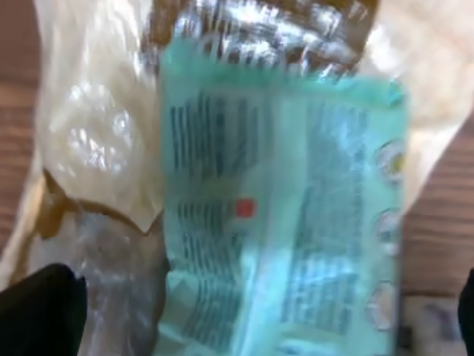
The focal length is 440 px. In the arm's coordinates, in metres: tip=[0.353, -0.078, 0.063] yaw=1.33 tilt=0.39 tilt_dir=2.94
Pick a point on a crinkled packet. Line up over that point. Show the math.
Crinkled packet: at (274, 202)
Where the gripper would land: (260, 257)
Error right in the picture ≈ 0.004 m
Error up in the picture ≈ 0.014 m
Picture right, in the arm's axes = (cos(yaw), sin(yaw)) = (cos(1.33), sin(1.33)) = (0.238, 0.971)
Picture up, in the arm's axes = (-sin(yaw), cos(yaw)) = (-0.971, 0.238)
Move = error right · picture right + error up · picture up = 0.004 · (0.238, 0.971) + 0.014 · (-0.971, 0.238) = (-0.013, 0.007) m
New position = tip + move = (0.353, -0.078) + (-0.013, 0.007) = (0.340, -0.071) m
Distance to move = √((-0.013)² + 0.007²) = 0.015 m
Lined up before the move (within 0.02 m)? 0.015 < 0.02, so yes
